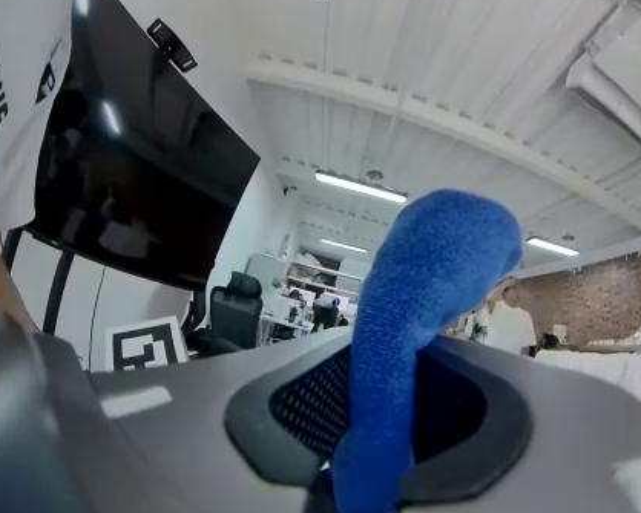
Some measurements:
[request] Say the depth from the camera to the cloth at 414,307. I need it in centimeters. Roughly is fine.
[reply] The cloth at 414,307 sits about 8 centimeters away.
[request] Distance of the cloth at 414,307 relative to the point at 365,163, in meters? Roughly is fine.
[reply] About 3.00 meters.
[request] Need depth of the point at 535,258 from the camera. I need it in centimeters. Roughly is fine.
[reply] Somewhere near 345 centimeters.
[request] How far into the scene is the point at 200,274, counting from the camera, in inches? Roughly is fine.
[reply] It's about 39 inches away.
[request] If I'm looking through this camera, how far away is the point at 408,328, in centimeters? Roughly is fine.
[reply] Close to 8 centimeters.
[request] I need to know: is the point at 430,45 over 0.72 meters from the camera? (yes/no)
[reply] yes
